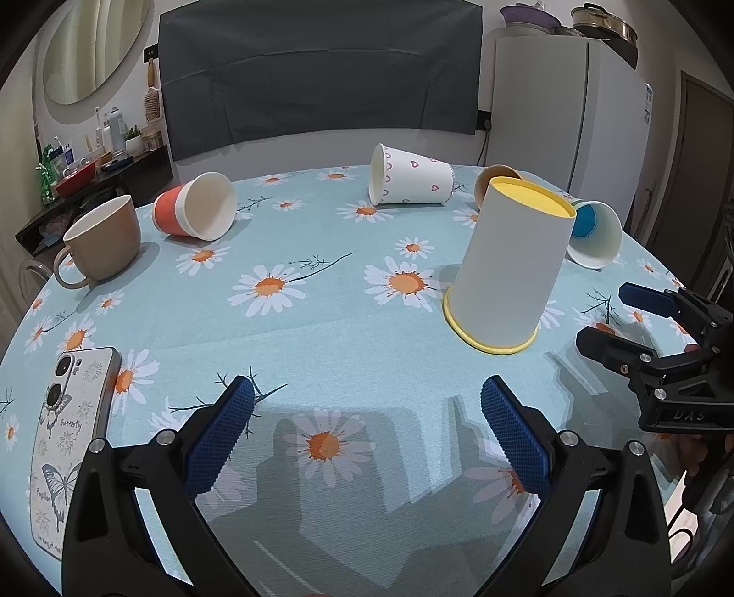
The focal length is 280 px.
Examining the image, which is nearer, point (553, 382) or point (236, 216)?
point (553, 382)

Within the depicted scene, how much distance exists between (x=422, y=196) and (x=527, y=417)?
10.97 inches

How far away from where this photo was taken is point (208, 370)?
5.73 inches

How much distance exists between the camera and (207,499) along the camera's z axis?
3.54 inches

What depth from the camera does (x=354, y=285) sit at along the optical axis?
20.8cm

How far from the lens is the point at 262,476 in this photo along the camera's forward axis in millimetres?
103

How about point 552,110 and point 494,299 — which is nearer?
point 494,299

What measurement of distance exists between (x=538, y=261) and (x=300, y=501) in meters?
0.16

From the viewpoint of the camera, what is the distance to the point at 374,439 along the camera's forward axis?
0.12 metres

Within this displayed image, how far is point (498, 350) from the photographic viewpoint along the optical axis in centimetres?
15.8

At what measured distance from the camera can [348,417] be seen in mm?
130

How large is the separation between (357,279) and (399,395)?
10.0cm

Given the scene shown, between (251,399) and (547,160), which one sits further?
(547,160)

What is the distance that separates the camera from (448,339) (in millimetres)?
169

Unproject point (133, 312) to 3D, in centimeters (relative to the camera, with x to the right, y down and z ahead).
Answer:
(-19.7, 1.1, 17.9)

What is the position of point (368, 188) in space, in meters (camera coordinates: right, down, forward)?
(0.003, -0.152, 0.369)

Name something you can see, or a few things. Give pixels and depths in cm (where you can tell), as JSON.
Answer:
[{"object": "orange-white cup", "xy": [195, 211], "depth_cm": 23.6}, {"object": "tan mug", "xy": [103, 241]}, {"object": "round table", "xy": [321, 285], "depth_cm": 20.7}, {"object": "heart-print cup", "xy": [413, 177], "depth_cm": 28.6}, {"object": "phone", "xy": [69, 432]}]

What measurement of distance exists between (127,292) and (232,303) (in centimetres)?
13.0
